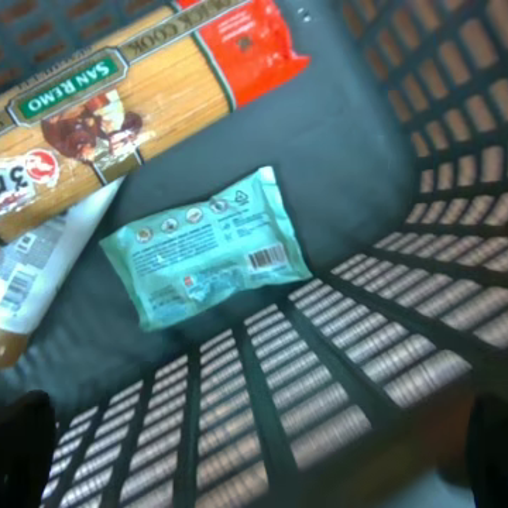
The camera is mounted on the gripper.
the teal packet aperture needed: 7.3 cm
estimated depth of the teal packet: 32.9 cm
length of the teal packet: 13.1 cm
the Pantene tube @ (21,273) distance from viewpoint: 30.0 cm
